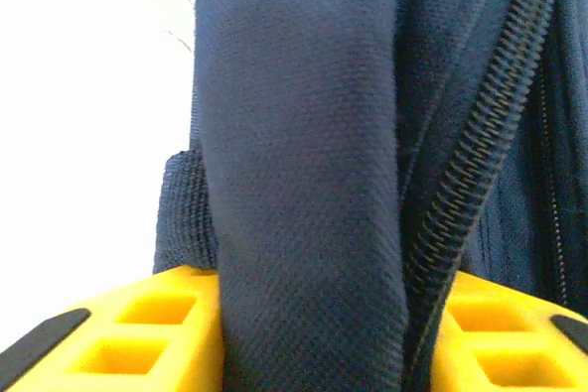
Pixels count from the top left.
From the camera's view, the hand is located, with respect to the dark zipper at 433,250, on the left.
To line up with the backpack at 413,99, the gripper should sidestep right.
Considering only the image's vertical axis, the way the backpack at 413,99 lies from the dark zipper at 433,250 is up.
